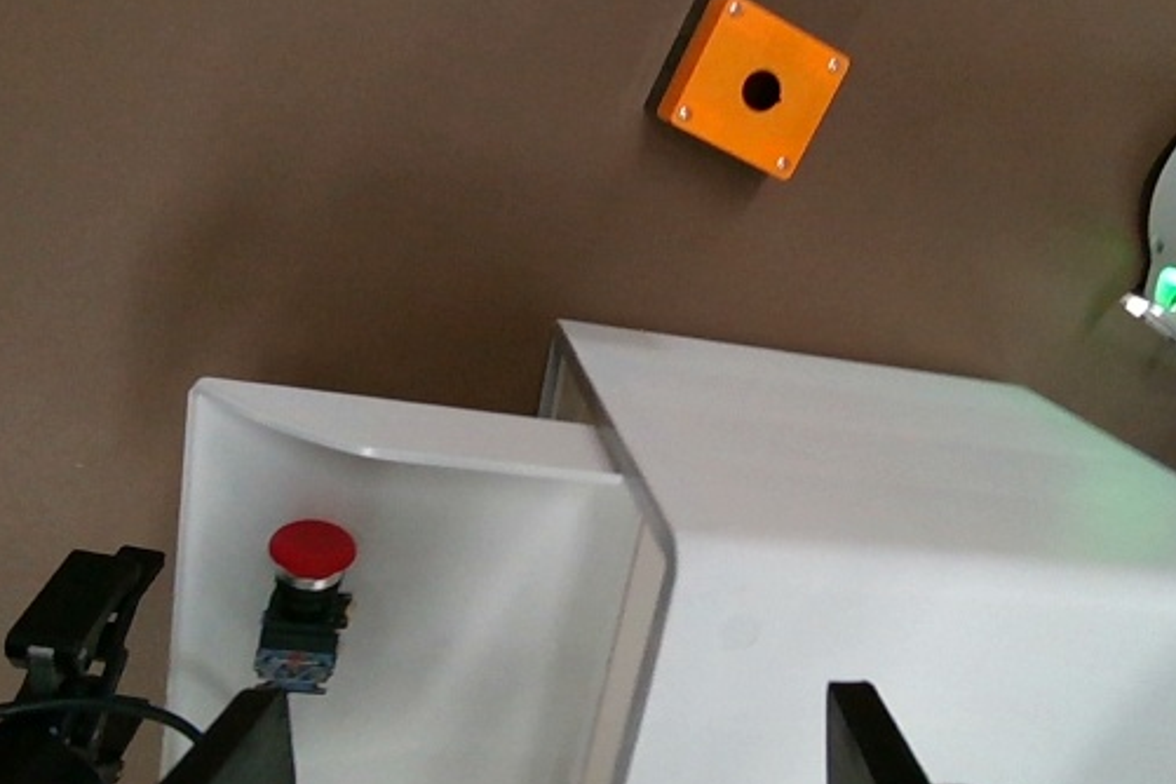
In three-dimensional space, how far apart are the red button seen at [311, 548] and the orange box seen at [752, 85]? Report lengths in centimetres. Reply in plain English. Answer: Roughly 33.0cm in a straight line.
how wide the red button is? Report lengths in centimetres. Reply in plain English. Answer: It's about 3.7cm across.
